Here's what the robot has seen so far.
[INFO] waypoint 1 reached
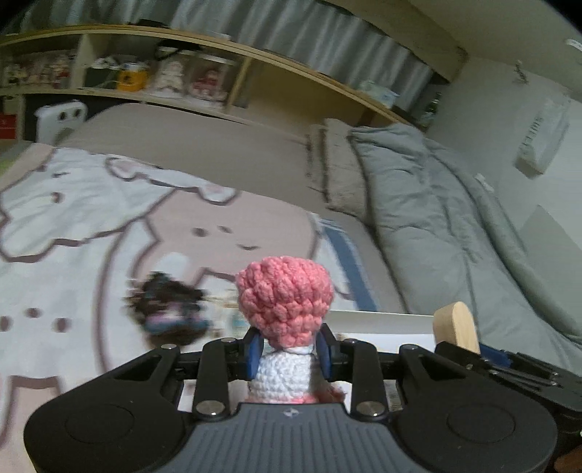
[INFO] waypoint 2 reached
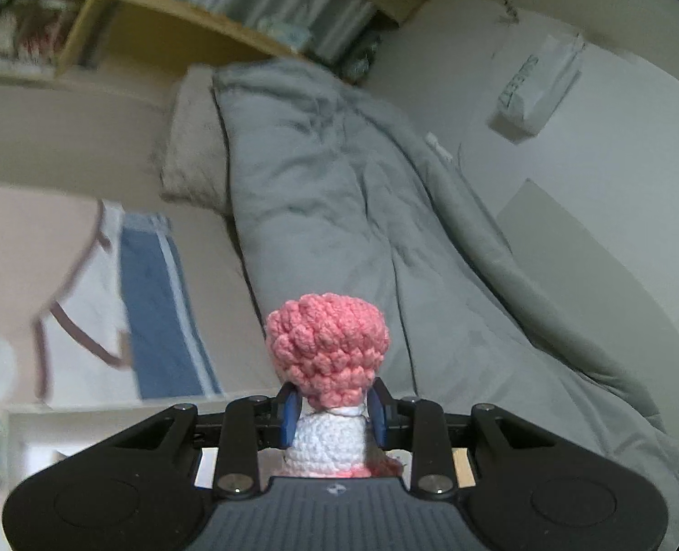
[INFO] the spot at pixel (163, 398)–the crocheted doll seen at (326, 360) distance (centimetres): 19.7
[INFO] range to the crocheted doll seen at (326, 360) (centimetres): 12.1
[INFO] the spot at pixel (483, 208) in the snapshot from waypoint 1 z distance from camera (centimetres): 68.0
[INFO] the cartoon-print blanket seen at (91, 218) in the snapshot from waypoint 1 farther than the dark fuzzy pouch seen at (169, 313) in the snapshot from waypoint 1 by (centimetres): 7.9
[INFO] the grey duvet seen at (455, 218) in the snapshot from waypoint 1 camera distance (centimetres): 64.5
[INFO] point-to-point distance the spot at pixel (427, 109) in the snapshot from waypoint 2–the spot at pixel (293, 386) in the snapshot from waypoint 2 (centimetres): 109.6
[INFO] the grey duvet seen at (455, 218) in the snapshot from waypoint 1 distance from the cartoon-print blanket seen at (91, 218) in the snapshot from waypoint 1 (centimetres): 82.9
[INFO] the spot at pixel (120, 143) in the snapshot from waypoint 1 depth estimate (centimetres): 52.5
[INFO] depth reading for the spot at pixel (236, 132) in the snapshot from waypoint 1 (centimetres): 83.8
